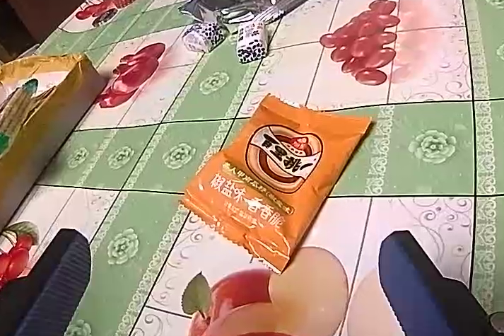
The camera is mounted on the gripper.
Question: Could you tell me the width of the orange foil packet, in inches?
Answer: 2.1 inches

